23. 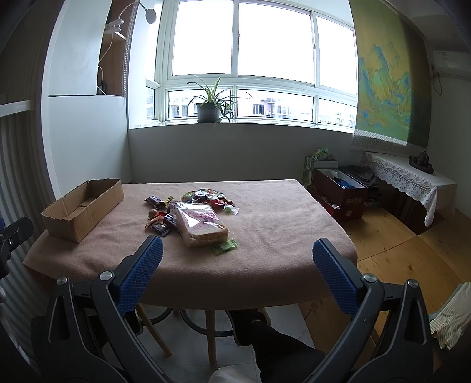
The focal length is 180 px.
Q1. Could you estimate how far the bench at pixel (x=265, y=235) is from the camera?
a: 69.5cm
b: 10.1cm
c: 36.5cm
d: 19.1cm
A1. c

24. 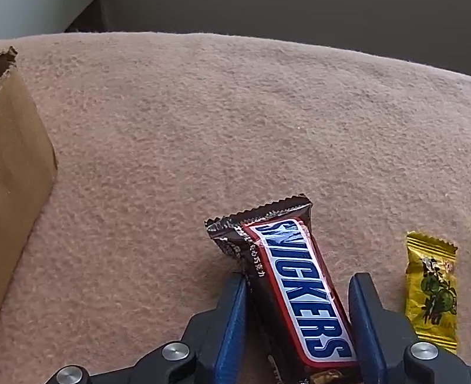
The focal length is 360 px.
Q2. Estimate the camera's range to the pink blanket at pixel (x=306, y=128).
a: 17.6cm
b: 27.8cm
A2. a

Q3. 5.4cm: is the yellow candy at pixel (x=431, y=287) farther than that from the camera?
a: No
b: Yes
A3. b

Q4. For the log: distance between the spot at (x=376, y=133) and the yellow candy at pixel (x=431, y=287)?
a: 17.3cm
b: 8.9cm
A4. b

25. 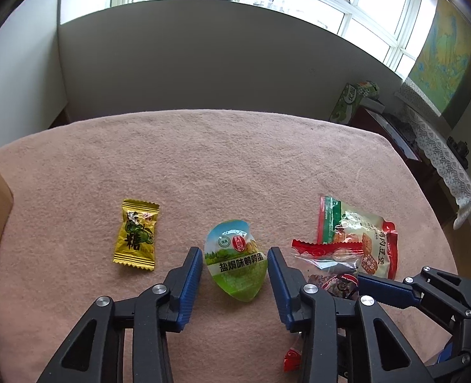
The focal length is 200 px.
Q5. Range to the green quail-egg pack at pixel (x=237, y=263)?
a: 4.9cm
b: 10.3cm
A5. b

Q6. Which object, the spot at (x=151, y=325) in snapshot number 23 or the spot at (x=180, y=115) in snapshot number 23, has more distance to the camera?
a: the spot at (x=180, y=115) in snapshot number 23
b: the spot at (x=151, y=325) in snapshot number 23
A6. a

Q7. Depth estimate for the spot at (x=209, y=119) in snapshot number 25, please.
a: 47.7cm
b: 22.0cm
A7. b

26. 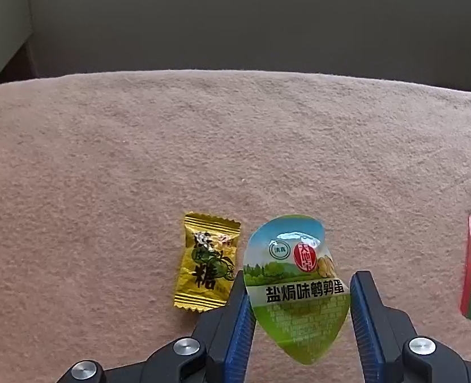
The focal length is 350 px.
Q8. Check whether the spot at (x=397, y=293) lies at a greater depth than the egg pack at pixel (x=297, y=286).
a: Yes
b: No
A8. a

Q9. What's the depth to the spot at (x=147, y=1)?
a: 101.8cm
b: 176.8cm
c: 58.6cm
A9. c

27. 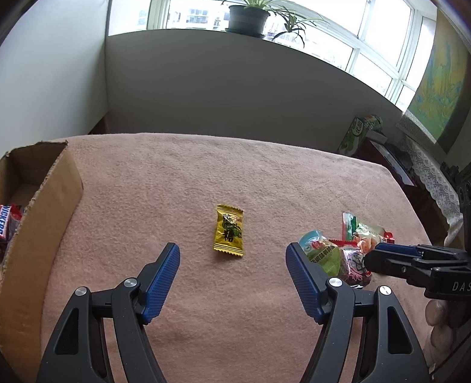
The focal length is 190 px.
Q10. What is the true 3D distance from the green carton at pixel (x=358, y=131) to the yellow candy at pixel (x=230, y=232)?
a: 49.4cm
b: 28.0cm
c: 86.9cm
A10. c

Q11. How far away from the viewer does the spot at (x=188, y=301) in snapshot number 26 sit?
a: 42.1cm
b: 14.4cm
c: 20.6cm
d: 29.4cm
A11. b

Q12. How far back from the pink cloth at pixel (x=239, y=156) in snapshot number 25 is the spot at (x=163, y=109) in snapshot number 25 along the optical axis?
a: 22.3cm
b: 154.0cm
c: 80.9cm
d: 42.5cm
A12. d

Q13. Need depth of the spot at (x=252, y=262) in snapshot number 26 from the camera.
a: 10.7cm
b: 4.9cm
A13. a

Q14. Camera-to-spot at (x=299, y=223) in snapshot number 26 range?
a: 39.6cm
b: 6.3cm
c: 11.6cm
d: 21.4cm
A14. c

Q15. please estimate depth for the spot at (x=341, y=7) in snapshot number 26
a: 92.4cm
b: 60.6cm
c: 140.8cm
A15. b

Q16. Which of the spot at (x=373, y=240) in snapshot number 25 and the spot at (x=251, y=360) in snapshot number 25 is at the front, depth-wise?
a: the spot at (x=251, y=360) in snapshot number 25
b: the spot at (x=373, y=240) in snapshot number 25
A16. a

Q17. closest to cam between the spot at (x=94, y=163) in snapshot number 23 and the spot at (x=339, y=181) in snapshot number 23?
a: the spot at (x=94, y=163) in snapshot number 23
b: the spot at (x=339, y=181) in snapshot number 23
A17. a

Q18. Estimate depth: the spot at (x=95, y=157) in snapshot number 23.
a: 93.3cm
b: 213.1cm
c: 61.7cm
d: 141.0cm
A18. c

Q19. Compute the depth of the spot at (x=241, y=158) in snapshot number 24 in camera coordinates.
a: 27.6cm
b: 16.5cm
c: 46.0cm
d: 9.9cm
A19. b

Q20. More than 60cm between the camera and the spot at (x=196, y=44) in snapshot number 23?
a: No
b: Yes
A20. b

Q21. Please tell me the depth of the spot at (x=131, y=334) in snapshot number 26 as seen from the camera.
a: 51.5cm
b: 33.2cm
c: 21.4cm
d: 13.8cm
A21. d

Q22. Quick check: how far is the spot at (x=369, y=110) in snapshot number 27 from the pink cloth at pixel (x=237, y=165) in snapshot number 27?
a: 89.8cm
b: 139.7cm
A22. a

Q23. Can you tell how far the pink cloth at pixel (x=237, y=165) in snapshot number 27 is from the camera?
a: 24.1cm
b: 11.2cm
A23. a

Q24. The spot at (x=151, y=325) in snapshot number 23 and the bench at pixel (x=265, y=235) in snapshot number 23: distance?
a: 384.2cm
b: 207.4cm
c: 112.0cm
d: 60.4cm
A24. d

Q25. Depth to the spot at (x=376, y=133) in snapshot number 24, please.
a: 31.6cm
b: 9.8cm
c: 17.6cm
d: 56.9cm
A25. c

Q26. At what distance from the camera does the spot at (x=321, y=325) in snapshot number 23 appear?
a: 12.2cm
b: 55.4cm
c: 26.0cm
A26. b

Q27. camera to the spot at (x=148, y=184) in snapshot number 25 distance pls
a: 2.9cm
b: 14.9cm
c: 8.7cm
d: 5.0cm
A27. b

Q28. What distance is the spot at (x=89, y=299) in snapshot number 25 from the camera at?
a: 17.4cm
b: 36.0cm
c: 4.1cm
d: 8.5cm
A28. d

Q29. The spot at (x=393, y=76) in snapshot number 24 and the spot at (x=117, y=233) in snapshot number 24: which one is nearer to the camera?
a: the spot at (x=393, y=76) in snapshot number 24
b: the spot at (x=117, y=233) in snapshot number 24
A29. b

